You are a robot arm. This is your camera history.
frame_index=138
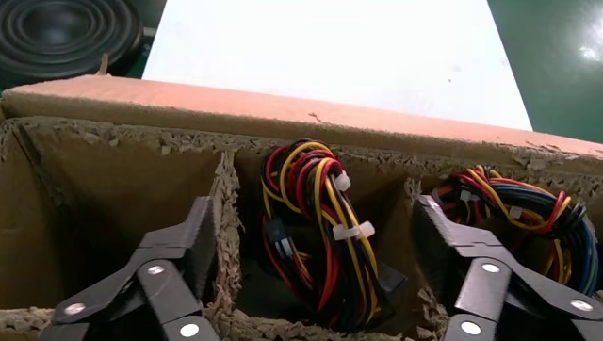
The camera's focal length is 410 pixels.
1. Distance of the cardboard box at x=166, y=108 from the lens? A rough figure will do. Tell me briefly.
That's 0.18 m.
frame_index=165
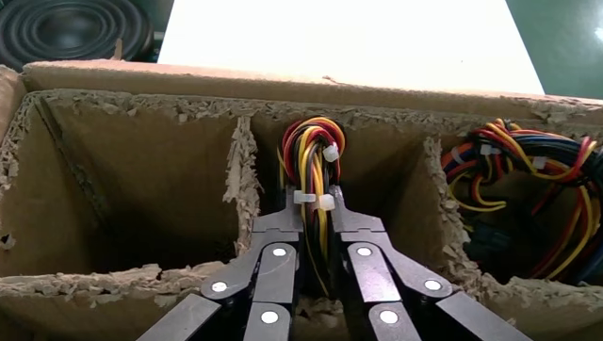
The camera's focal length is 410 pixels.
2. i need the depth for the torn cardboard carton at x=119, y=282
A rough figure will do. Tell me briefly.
That's 0.14 m.
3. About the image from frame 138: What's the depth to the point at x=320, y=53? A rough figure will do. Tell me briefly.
Roughly 0.68 m from the viewpoint.
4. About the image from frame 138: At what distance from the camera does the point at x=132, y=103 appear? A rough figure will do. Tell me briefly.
Looks like 0.18 m.
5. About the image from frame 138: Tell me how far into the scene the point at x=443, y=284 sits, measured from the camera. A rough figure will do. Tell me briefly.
The camera is 0.13 m from the point at x=443, y=284.
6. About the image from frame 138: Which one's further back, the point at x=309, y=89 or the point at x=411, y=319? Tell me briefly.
The point at x=309, y=89 is the more distant one.
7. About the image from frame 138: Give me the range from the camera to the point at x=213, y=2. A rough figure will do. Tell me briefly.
0.69 m.
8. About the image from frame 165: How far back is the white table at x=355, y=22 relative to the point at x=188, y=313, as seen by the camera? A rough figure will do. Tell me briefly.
0.63 m behind.
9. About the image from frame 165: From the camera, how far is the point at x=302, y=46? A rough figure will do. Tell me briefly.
About 0.66 m from the camera.
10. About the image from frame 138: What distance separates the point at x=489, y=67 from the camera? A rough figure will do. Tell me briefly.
Estimated at 0.74 m.
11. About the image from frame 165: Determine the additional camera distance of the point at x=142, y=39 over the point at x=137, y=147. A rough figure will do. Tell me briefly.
Roughly 0.65 m.
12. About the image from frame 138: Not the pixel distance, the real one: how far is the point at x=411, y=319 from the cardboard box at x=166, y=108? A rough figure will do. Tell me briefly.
That's roughly 0.14 m.
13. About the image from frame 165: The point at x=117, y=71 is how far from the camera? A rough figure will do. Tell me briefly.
0.18 m, roughly.
